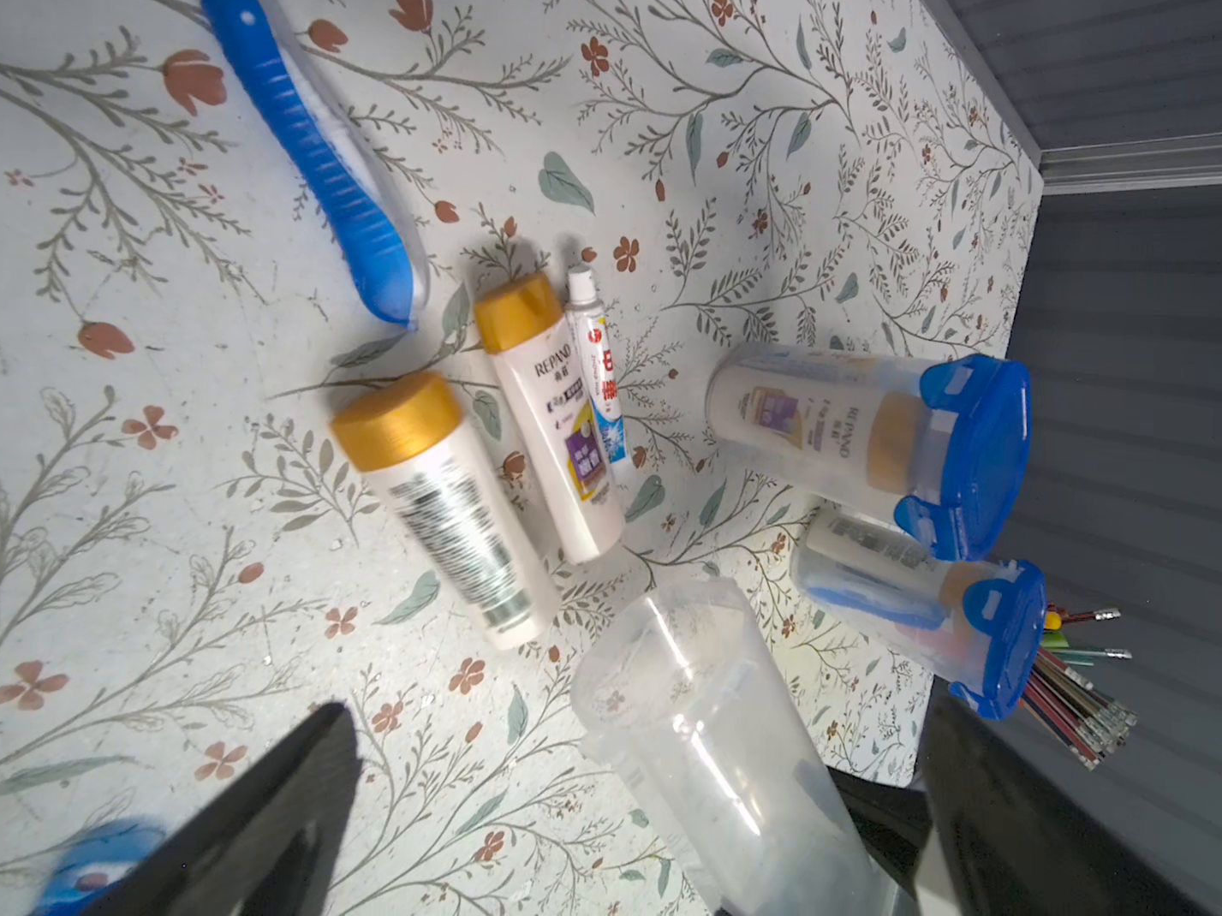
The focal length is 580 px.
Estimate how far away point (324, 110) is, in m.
0.180
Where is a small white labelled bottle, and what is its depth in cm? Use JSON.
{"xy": [407, 432], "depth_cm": 18.7}
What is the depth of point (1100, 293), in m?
0.667
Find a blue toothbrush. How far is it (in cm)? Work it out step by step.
Pixel: (372, 225)
Opposite edges: (291, 158), (348, 126)
Apparent span = √((348 - 291)² + (158 - 126)²) = 65 px
Actual span ≈ 2.0 cm
Distance from the camera = focal length × actual span / apparent span = 580 × 2.0 / 65 = 17.8 cm
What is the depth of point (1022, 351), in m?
0.719
